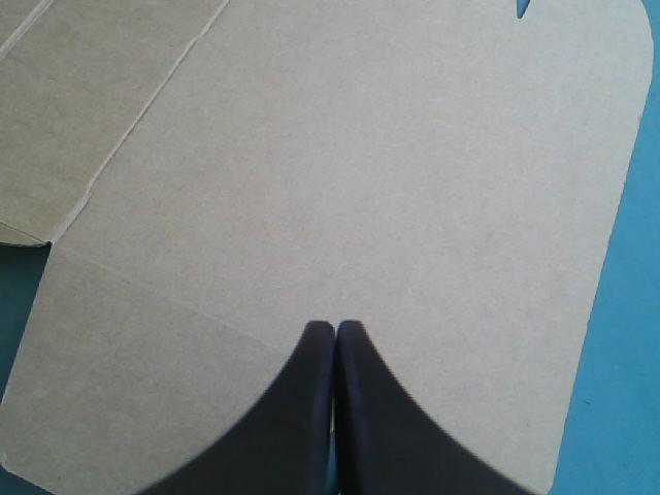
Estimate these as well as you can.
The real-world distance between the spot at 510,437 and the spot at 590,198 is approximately 150 mm.
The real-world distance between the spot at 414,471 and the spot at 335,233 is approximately 226 mm.
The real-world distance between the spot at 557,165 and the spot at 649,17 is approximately 151 mm.
